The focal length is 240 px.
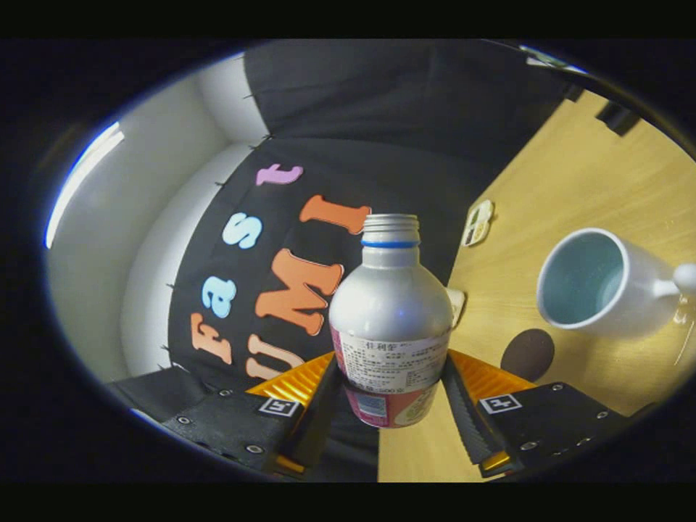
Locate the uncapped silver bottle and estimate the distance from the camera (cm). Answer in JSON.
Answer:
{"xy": [388, 311], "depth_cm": 9.5}

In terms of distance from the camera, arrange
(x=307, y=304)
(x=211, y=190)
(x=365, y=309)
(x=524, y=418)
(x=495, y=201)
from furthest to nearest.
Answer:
(x=211, y=190)
(x=307, y=304)
(x=495, y=201)
(x=365, y=309)
(x=524, y=418)

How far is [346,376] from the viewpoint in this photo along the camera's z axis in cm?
11.6

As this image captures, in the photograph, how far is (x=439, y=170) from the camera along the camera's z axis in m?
0.850

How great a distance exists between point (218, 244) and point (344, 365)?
1.146 metres

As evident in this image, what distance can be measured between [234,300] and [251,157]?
2.943 feet

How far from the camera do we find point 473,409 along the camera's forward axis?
0.209ft

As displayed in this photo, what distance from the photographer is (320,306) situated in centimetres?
90.5

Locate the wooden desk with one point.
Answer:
[587, 181]

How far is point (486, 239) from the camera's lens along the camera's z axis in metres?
0.452

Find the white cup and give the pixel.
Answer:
(591,286)

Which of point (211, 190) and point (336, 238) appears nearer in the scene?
point (336, 238)

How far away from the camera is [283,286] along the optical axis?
944mm

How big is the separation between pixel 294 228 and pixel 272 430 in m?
0.980

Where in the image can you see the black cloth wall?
(384, 109)

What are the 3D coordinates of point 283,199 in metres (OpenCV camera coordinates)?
(-0.304, -0.324, 1.031)

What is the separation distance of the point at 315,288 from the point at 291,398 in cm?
84.5

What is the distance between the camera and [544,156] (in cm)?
23.0

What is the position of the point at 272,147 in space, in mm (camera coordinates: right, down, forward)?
(-439, -718, 1134)

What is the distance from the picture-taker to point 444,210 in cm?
84.8

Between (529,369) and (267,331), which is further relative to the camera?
(267,331)
